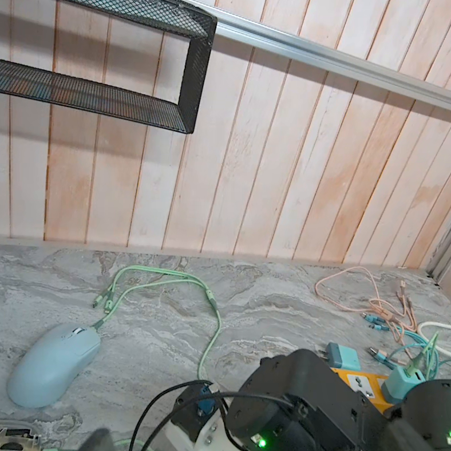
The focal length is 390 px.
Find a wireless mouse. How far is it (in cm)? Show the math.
Position in the image: (67, 348)
Endpoints: (32, 347), (71, 381)
Span in pixels = √((71 - 32)² + (381 - 347)²) = 52 px
True span ≈ 5.5 cm
Distance = focal length · true span / span in pixels = 390 · 5.5 / 52 = 41.2 cm
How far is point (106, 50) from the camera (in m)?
0.537
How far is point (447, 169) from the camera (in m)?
0.842
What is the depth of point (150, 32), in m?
0.545
